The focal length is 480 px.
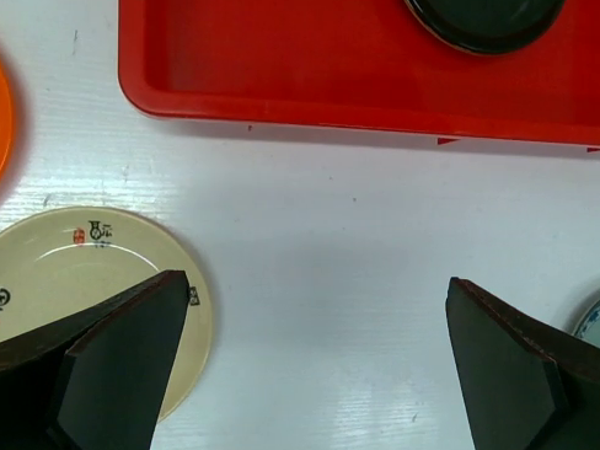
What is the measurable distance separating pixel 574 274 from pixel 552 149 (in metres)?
0.111

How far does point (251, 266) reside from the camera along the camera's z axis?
0.341 m

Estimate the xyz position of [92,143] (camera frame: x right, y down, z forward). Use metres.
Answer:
(-0.132, -0.052, 0.317)

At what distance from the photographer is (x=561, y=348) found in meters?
0.085

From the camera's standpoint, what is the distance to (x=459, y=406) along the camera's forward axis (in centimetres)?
38.0

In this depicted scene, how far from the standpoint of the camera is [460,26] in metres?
0.348

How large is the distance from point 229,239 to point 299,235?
50mm

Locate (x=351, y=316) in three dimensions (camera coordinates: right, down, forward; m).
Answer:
(0.038, 0.068, 0.358)

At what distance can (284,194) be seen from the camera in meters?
0.345

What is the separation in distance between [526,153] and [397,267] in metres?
0.148

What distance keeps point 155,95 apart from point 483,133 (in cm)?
19.3

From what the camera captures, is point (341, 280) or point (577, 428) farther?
point (341, 280)

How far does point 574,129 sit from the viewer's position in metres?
0.311

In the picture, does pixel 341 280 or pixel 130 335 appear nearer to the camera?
pixel 130 335

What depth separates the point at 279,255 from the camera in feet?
1.134

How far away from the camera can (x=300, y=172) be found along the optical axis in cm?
34.8

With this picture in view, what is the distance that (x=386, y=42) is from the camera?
1.174 feet

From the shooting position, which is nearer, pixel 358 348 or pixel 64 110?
pixel 64 110

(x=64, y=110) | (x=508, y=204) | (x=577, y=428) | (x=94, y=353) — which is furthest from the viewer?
(x=508, y=204)

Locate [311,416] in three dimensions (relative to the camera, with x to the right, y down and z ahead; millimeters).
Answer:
(9, 141, 353)

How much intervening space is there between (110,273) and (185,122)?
110 millimetres

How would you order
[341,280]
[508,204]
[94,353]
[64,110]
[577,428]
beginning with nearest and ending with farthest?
[577,428], [94,353], [64,110], [341,280], [508,204]

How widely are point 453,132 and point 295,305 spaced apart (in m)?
0.161
